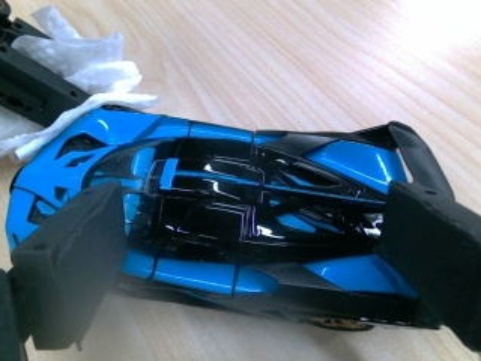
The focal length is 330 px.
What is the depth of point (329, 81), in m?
0.176
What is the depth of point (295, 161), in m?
0.110
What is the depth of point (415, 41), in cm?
19.7
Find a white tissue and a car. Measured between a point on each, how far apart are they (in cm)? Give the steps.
White tissue: pixel (84, 60), depth ≈ 13.3 cm
Car: pixel (256, 205), depth ≈ 9.8 cm
Difference across the image ≈ 8.7 cm
Depth difference = 13.3 − 9.8 = 3.5 cm
Straight-line distance = √(difference across the image² + depth difference²) = √(8.7² + 3.5²) = 9.4 cm
